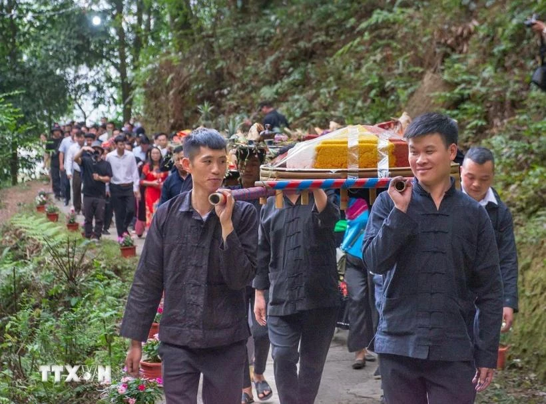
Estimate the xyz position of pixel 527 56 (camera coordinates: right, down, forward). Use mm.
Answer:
(4538, -2593, 14086)

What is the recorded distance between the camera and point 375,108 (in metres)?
17.0

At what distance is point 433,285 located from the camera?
13.7 ft

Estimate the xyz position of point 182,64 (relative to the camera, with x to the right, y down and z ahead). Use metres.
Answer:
(-2.88, -4.34, 24.95)

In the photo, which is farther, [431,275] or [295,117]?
[295,117]

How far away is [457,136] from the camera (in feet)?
14.1

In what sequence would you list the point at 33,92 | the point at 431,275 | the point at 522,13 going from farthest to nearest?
the point at 33,92
the point at 522,13
the point at 431,275

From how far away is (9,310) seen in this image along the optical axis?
11172 mm

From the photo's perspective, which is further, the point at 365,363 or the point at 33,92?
the point at 33,92

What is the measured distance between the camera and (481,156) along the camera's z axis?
232 inches

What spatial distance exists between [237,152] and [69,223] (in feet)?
32.6

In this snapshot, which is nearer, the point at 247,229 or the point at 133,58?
the point at 247,229

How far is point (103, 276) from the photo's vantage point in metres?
11.4

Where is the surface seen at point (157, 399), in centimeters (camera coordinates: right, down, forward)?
(-92, 158, 630)

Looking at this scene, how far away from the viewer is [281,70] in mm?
22141

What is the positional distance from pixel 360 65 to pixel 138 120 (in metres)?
10.1

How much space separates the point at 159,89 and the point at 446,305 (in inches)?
873

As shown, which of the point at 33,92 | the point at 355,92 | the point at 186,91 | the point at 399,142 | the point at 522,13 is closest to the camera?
the point at 399,142

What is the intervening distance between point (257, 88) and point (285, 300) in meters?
17.1

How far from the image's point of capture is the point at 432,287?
13.7 feet

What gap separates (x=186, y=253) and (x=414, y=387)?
150cm

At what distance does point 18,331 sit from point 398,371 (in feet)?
21.4

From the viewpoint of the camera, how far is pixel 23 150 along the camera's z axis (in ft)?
54.3
